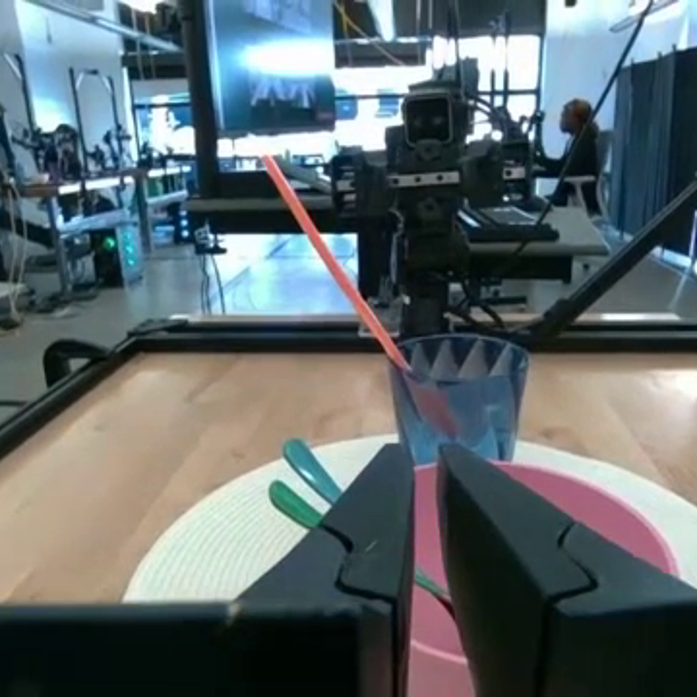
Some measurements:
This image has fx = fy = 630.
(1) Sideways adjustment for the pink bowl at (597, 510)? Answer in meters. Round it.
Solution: Roughly 0.11 m to the right.
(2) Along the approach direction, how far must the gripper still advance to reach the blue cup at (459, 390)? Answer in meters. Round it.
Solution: 0.24 m or so.
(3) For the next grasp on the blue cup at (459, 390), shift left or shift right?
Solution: Right for the blue cup at (459, 390).
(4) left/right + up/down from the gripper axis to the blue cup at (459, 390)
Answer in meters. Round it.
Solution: To center the blue cup at (459, 390) on the tool axis, the gripper moves 0.05 m to the right and 0.09 m down.
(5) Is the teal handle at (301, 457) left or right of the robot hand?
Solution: Easy: left.
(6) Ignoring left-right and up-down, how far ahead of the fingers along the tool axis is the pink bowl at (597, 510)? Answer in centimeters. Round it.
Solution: That'd be 17 cm.
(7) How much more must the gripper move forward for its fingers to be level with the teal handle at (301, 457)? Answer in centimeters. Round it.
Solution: Something like 17 cm.
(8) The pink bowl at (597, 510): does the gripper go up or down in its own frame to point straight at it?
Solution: For pointing at the pink bowl at (597, 510), the required vertical shift in the gripper frame is down.
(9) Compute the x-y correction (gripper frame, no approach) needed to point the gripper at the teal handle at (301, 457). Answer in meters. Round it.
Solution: Move 0.04 m to the left and 0.10 m down.
